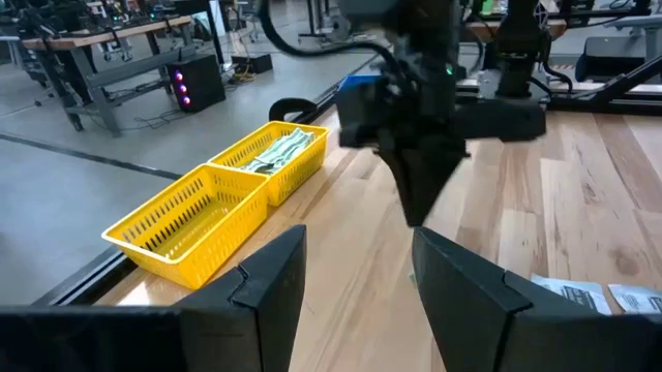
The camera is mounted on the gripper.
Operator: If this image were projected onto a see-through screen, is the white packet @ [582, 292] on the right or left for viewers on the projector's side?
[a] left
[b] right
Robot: b
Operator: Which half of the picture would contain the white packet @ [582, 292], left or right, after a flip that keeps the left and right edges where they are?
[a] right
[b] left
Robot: a
